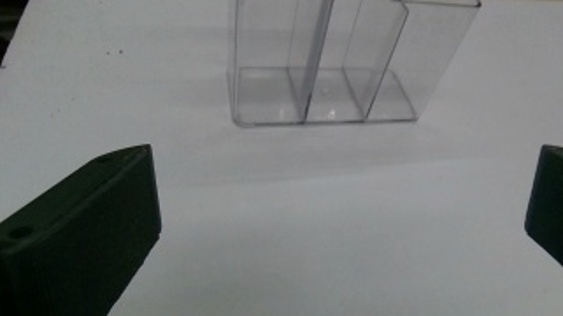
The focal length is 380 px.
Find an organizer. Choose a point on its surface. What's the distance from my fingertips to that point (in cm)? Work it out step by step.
Where the fingertips would meet: at (351, 161), depth ≈ 11.2 cm
Organizer: at (351, 14), depth ≈ 18.7 cm
Forward = object depth - fingertip depth = 18.7 - 11.2 = 7.5 cm
Right of the fingertips ≈ 0.7 cm
Down from the fingertips ≈ -7.1 cm
Straight-line distance = √(forward² + right² + down²) = √(7.5² + 0.7² + (-7.1)²) = 10.4 cm
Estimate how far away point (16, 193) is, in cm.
17.5
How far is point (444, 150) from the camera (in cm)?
24.8
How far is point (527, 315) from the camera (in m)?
0.18
